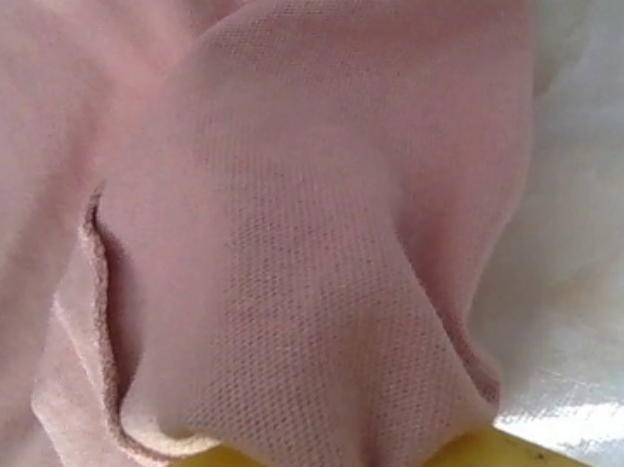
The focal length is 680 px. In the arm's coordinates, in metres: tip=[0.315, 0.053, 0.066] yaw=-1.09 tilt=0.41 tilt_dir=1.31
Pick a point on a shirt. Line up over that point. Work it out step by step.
Shirt: pixel (305, 272)
Where the gripper would land: (458, 293)
Gap right in the picture ≈ -0.006 m
Gap up in the picture ≈ 0.026 m
Picture right, in the arm's axes = (cos(yaw), sin(yaw)) = (cos(-1.09), sin(-1.09)) = (0.462, -0.887)
Picture up, in the arm's axes = (-sin(yaw), cos(yaw)) = (0.887, 0.462)
Move = gap right × picture right + gap up × picture up = -0.006 × (0.462, -0.887) + 0.026 × (0.887, 0.462) = (0.020, 0.017) m
Target = tip + move = (0.315, 0.053) + (0.020, 0.017) = (0.335, 0.070) m
Length of the move = √(0.020² + 0.017²) = 0.026 m
Already lined up (within 0.02 m)? 0.026 ≥ 0.02, so no
